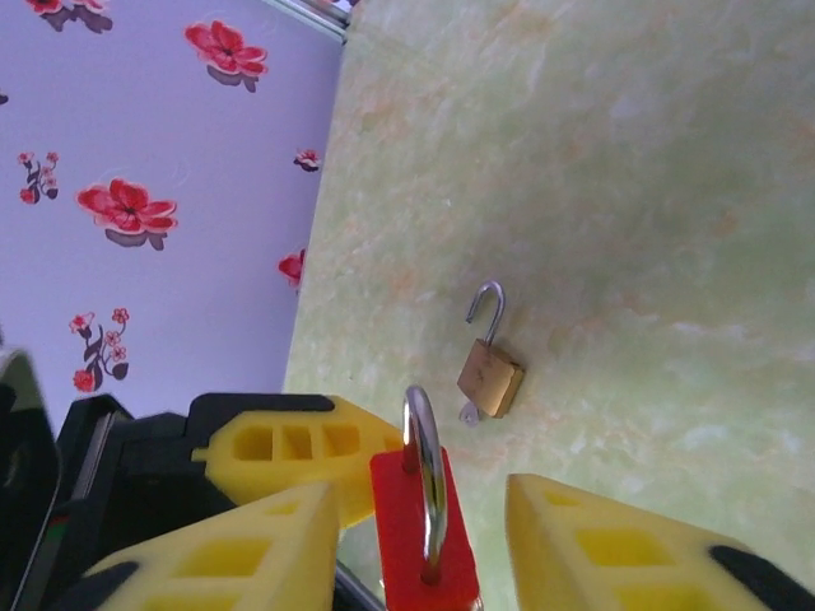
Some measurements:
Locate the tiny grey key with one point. (x=469, y=411)
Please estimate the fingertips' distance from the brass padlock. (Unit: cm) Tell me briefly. The Euclidean distance from the gripper fingertips to the brass padlock is 25.7 cm.
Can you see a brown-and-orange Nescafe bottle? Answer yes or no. no
